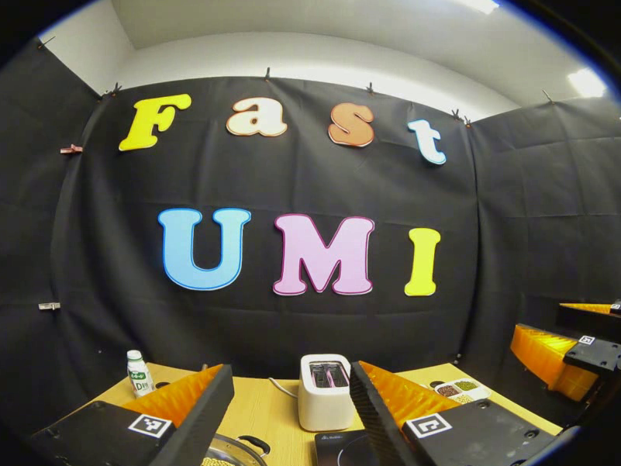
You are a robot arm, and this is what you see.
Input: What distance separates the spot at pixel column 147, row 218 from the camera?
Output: 0.753m
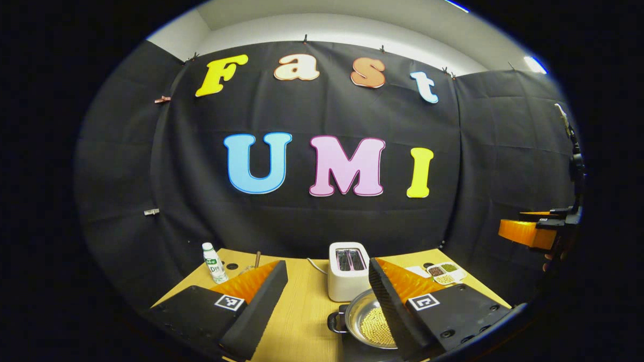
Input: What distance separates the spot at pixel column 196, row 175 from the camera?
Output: 0.710m
